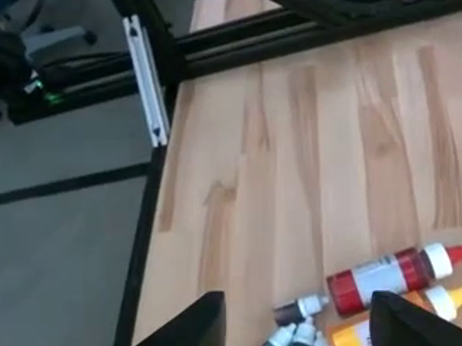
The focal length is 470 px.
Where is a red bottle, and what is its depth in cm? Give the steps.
Location: (401, 273)
Opposite edges: (397, 253), (410, 290)
Size in pixels = √((410 − 397)² + (290 − 253)²) = 39 px
Physical size ≈ 3.0 cm
Depth = focal length × physical size ÷ size in pixels = 470 × 3.0 ÷ 39 = 36.2 cm
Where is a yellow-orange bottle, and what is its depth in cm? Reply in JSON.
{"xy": [439, 299], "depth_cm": 34.3}
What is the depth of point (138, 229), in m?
0.516
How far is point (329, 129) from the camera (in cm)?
49.8
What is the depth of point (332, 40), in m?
0.563
